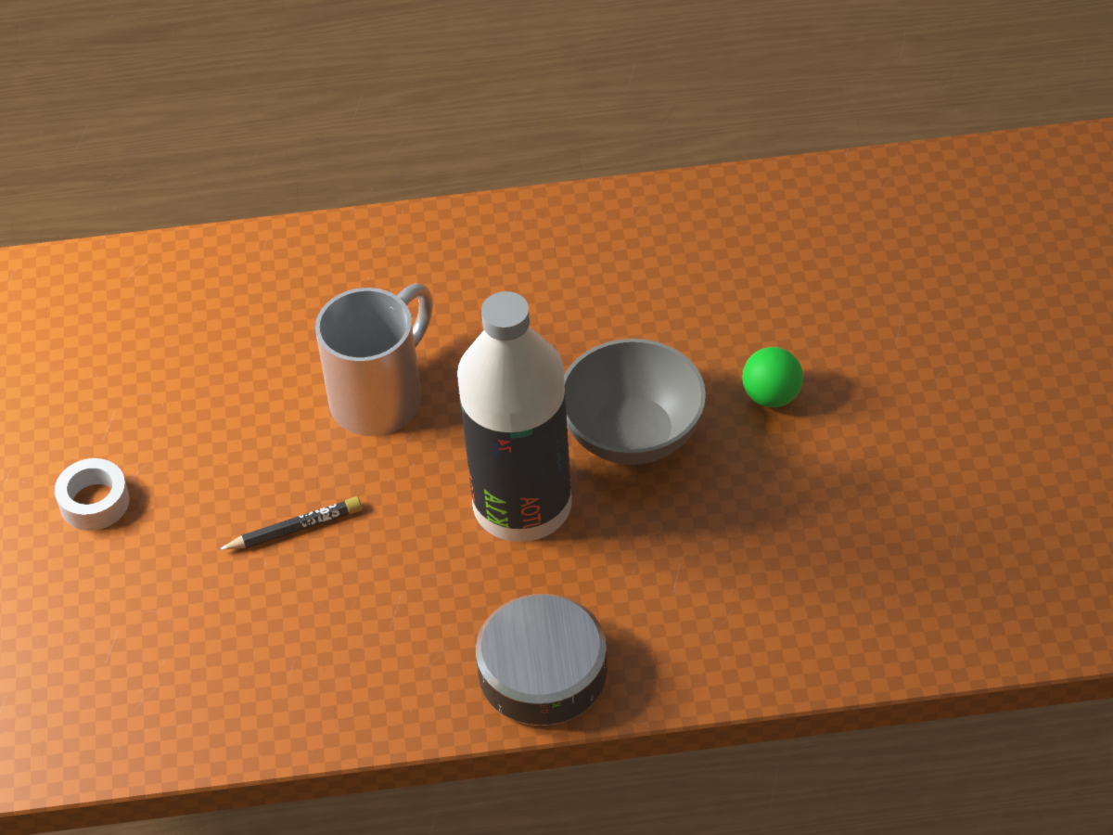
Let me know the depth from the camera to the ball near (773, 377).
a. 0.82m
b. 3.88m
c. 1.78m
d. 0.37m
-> c
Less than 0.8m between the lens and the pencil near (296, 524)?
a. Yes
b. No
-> b
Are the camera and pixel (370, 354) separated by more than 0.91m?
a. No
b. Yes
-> b
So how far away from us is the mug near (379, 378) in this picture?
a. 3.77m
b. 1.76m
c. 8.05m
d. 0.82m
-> b
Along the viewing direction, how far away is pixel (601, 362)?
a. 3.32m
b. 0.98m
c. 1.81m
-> c
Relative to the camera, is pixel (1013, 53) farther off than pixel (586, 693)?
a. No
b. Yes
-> b
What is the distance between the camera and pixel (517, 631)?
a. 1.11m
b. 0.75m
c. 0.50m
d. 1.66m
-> d
